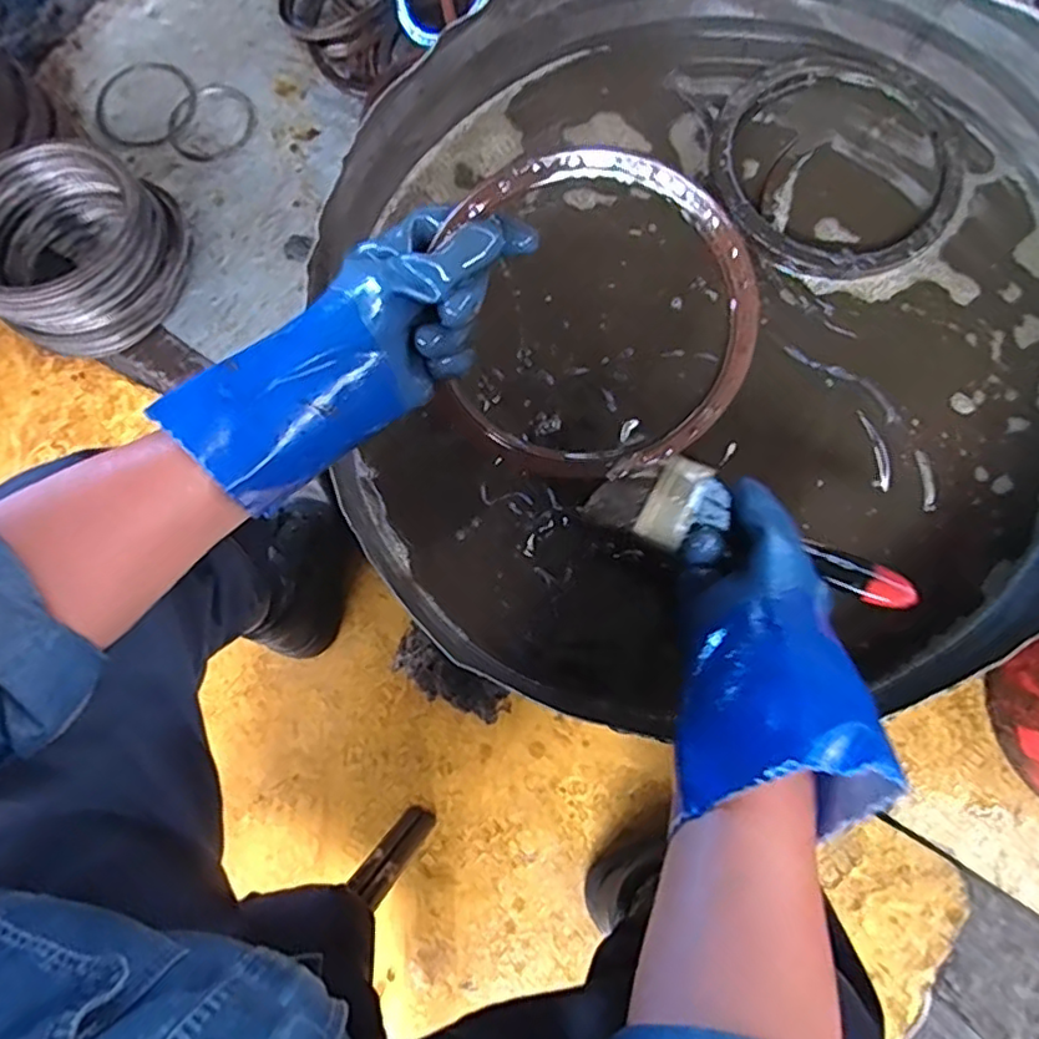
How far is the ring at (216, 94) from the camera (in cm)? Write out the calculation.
Endpoints: (167, 123), (257, 123)
Actual span ≈ 12.3 cm
Span in pixels = 257 − 167 = 90 px
Focal length ≈ 700 px
Distance = focal length × actual span ÷ span in pixels = 700 × 12.3 ÷ 90 = 95.7 cm
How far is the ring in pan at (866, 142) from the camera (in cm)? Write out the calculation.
Endpoints: (708, 168), (963, 169)
Actual span ≈ 20.3 cm
Span in pixels = √((963 − 708)² + (169 − 168)²) = 255 px
Distance = focal length × actual span ÷ span in pixels = 700 × 20.3 ÷ 255 = 55.7 cm
